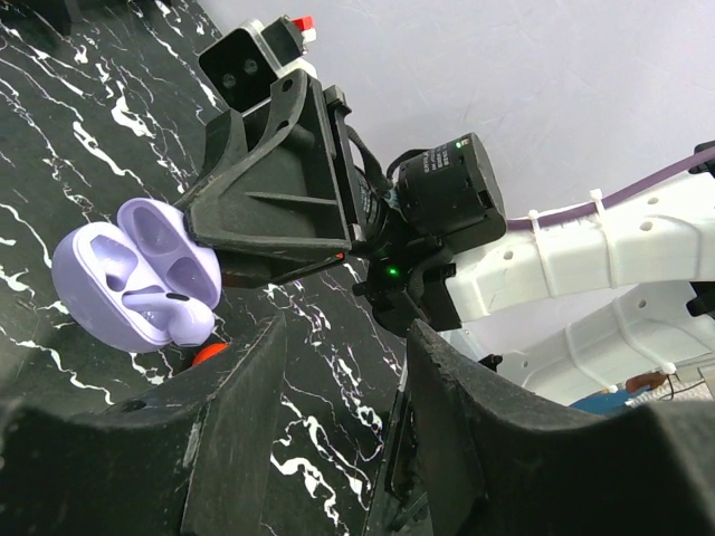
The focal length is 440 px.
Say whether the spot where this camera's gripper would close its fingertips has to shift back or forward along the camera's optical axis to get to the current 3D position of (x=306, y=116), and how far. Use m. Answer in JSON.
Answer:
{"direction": "forward", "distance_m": 0.077}

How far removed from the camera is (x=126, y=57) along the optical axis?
41.4 cm

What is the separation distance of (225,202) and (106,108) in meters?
0.283

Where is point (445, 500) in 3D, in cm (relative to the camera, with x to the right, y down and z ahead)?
(1.9, 4.6, 8.8)

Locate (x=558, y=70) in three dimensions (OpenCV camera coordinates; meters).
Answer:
(0.251, -0.241, 0.521)

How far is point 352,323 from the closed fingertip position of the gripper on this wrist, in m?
0.383

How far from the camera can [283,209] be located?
199 millimetres

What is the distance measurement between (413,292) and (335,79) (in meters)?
0.402

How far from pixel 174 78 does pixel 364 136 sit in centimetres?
27.4

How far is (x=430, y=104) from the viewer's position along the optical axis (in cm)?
58.5

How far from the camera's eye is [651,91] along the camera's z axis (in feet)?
1.660

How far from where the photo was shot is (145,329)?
14.9 centimetres

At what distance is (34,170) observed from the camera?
0.998ft

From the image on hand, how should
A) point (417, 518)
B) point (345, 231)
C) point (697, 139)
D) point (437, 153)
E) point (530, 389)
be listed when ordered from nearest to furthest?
1. point (345, 231)
2. point (437, 153)
3. point (530, 389)
4. point (417, 518)
5. point (697, 139)

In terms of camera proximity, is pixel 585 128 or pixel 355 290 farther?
pixel 585 128

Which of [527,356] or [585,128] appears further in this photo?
[585,128]

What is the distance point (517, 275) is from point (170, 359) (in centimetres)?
26.4

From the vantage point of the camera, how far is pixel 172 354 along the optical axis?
0.331 meters

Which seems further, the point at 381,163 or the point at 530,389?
the point at 381,163

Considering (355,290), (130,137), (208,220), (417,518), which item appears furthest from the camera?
(417,518)

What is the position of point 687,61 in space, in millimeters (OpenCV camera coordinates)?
(375, -232, 481)

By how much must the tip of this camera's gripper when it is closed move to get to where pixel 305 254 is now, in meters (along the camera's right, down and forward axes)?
(-0.018, -0.027, 0.052)

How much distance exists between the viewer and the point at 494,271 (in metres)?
0.316

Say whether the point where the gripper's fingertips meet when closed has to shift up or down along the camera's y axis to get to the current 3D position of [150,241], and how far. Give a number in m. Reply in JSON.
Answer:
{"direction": "up", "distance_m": 0.029}

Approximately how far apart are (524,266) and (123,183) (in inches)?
12.60

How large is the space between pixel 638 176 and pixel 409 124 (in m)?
0.307

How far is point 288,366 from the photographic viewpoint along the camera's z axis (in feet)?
1.378
